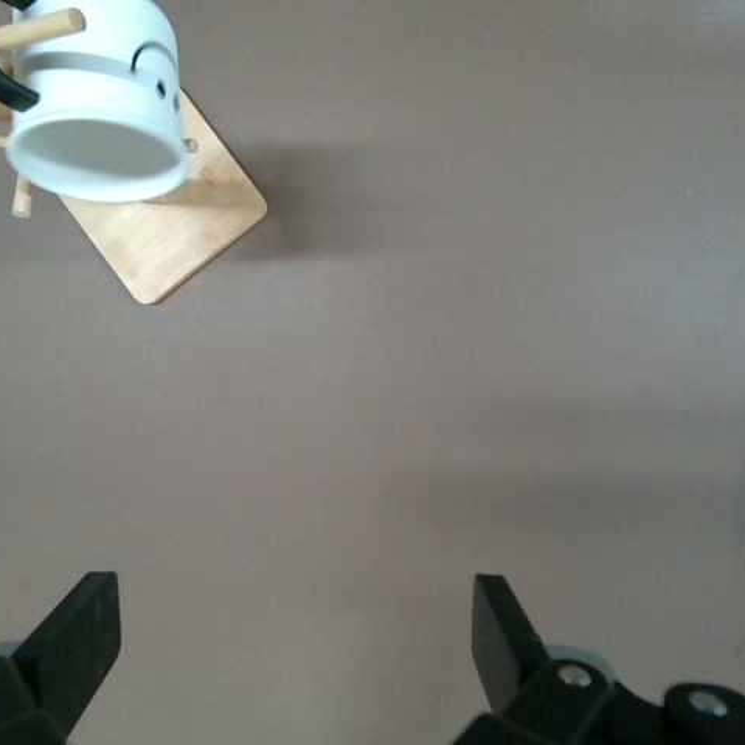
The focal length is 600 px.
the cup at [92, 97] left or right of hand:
Left.
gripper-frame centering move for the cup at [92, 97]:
Left 0.109 m / up 0.189 m.
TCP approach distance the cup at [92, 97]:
0.147 m.
